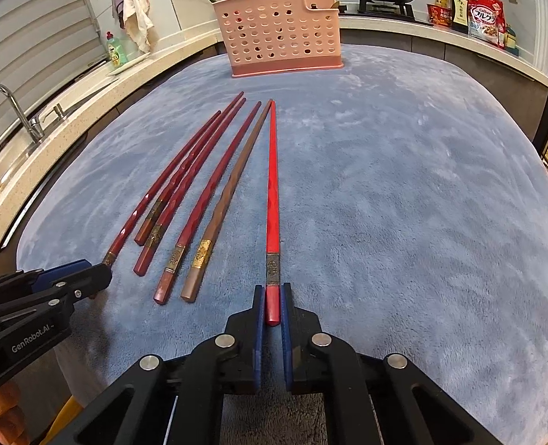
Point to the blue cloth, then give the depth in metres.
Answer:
(410, 204), 0.144 metres

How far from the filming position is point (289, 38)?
292mm

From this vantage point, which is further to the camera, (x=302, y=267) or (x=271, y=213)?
(x=271, y=213)

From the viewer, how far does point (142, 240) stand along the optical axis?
16.1 cm

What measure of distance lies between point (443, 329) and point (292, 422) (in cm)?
8.6

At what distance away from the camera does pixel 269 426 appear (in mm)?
80

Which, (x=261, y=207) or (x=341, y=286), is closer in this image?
(x=341, y=286)

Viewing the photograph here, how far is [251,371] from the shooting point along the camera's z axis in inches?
2.43

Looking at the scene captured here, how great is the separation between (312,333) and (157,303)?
0.325 ft

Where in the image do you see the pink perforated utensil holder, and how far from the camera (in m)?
(280, 35), 0.289 m

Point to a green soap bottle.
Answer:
(116, 49)

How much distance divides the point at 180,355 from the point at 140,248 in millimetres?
88

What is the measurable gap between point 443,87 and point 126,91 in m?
0.63

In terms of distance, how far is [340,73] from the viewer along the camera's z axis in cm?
30.5

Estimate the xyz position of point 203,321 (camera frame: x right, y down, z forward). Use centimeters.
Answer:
(-3.8, 5.3, 11.9)

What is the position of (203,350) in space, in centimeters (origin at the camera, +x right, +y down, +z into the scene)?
(-2.2, 3.9, 6.5)

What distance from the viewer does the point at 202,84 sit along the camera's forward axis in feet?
1.21

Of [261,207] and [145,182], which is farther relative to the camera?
[145,182]

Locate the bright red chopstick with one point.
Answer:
(272, 188)

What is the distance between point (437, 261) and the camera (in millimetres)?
117

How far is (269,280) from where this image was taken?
0.13 metres
